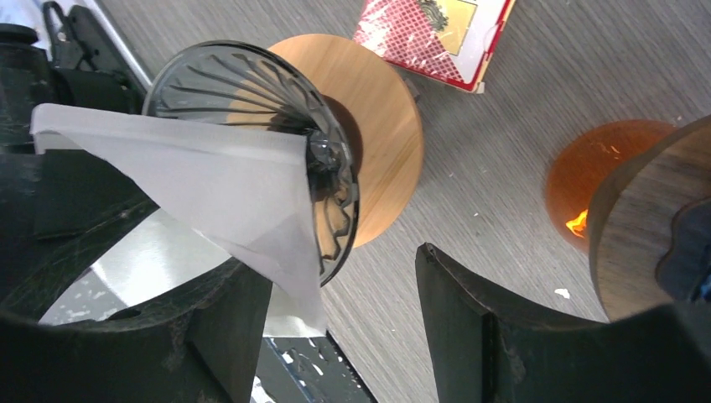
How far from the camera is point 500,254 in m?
0.270

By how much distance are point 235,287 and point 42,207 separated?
6.4 cm

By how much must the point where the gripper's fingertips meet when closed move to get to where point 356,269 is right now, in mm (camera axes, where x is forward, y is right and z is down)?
(166, 8, 37)

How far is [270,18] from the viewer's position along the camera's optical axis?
11.53 inches

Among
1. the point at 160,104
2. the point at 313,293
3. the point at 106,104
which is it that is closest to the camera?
the point at 313,293

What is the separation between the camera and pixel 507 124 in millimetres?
249

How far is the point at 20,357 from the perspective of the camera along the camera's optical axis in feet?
0.131

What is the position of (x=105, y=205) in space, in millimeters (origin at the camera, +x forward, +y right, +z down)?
(116, -79, 0)

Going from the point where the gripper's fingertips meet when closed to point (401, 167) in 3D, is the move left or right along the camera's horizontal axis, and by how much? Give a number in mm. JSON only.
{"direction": "right", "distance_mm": 29}

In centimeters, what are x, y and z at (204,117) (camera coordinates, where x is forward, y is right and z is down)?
(17.2, -6.9, -4.2)

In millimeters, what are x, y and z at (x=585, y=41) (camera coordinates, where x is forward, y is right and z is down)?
(223, 146, -102)

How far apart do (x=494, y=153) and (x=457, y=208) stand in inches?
1.89

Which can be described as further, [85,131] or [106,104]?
[106,104]

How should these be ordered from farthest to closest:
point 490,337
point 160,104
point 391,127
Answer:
point 391,127 → point 160,104 → point 490,337

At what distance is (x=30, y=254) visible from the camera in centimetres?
9.3

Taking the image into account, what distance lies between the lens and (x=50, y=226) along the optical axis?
0.102m

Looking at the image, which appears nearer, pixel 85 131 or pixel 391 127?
pixel 85 131

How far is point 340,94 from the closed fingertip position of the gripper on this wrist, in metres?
0.087

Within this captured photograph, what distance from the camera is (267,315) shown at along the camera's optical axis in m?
0.137

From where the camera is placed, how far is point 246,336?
0.112 meters

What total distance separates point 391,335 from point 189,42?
0.317m

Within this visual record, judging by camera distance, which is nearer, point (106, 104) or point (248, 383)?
point (248, 383)

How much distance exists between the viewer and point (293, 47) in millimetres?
195

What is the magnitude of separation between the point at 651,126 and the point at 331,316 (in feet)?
0.907

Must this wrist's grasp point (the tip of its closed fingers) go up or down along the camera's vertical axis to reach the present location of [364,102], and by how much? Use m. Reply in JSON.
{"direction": "up", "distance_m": 0.072}

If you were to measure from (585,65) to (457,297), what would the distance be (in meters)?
0.212

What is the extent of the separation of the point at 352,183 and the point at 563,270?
0.669ft
